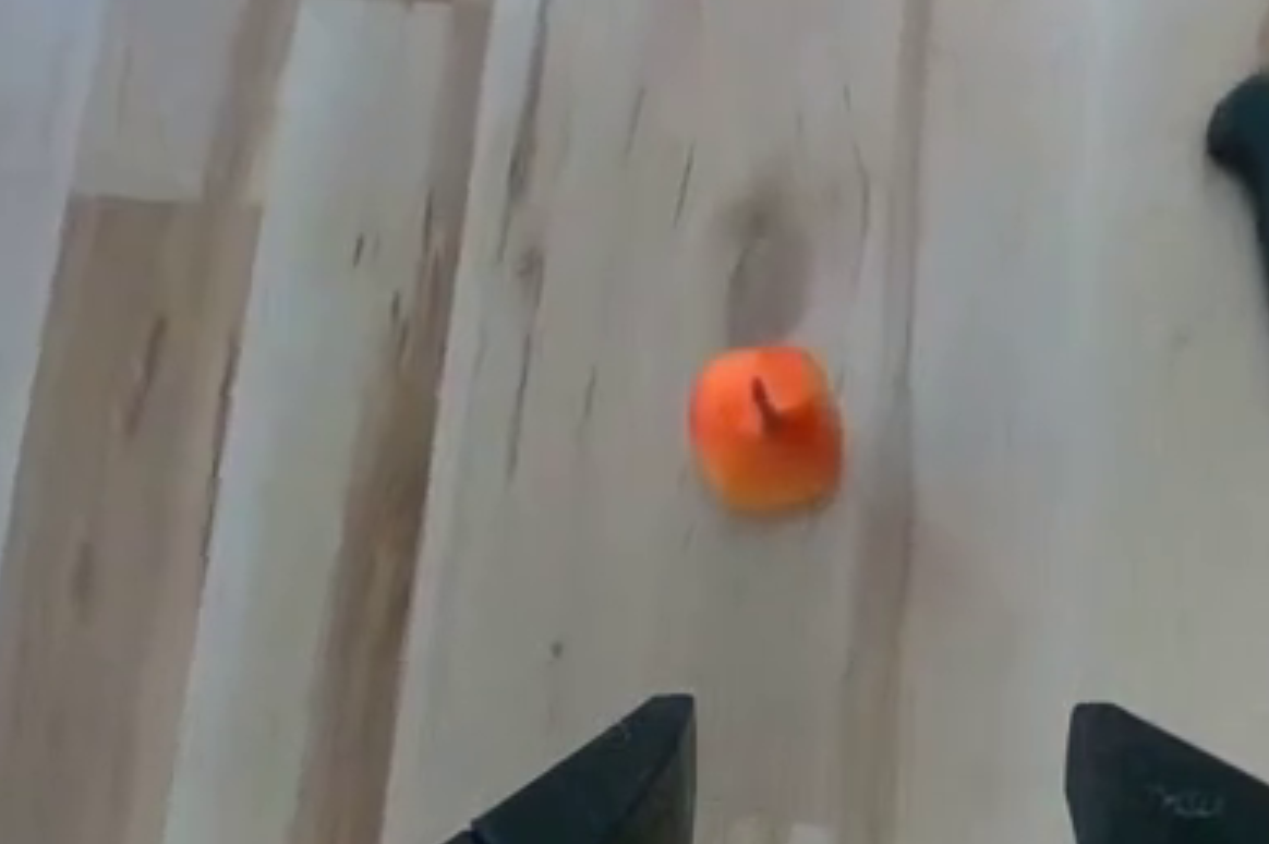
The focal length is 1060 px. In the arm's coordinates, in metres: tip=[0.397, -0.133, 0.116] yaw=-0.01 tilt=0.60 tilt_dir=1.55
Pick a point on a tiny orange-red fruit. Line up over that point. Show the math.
Tiny orange-red fruit: pixel (766, 430)
Going straight down, the gripper lands at: (836, 801)
Error right in the image ≈ -0.013 m
Error up in the image ≈ 0.063 m
Image right, in the arm's axes = (cos(yaw), sin(yaw)) = (cos(-0.01), sin(-0.01)) = (1.000, -0.010)
Image up, in the arm's axes = (-sin(yaw), cos(yaw)) = (0.010, 1.000)
Move = error right * image right + error up * image up = -0.013 * (1.000, -0.010) + 0.063 * (0.010, 1.000) = (-0.012, 0.063) m
Goal = tip + move = (0.397, -0.133) + (-0.012, 0.063) = (0.385, -0.070) m
Length of the move = sqrt((-0.012)^2 + 0.063^2) = 0.064 m
Already lined up (within 0.02 m)? 0.064 >= 0.02, so no
